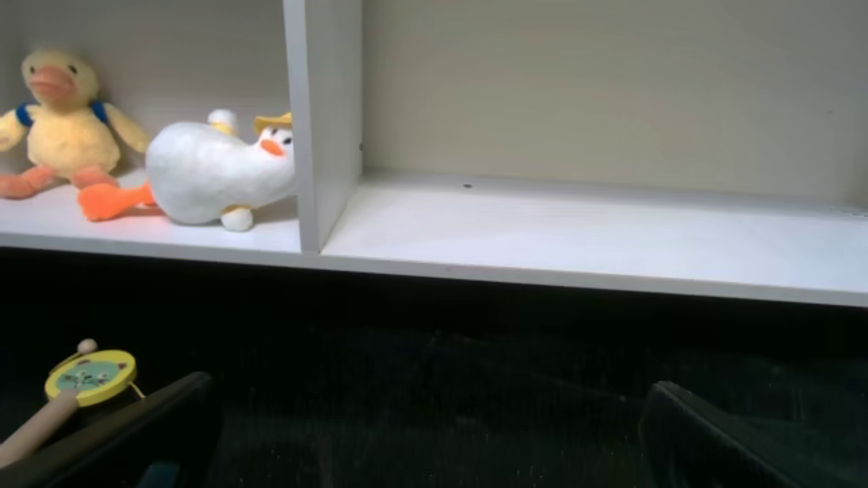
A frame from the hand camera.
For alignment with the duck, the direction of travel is left.
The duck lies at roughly 14.7 inches from the camera.
